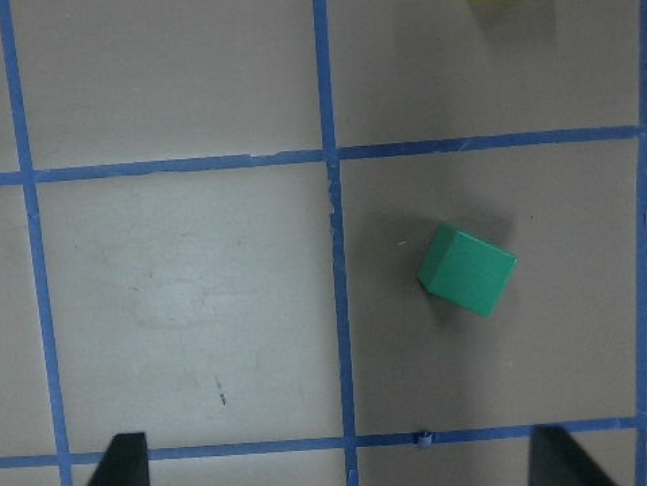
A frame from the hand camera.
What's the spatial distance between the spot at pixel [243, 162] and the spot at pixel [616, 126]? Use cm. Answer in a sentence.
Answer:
Going straight from the spot at pixel [243, 162] to the spot at pixel [616, 126] covers 29.0 cm.
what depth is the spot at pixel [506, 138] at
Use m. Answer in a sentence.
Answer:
Along the camera's viewing axis, the spot at pixel [506, 138] is 0.491 m out.
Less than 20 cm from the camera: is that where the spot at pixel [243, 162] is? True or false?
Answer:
false
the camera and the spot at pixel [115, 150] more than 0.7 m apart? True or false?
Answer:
false
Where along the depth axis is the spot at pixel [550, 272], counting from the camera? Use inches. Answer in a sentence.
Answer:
In this image, the depth of the spot at pixel [550, 272] is roughly 20.2 in.
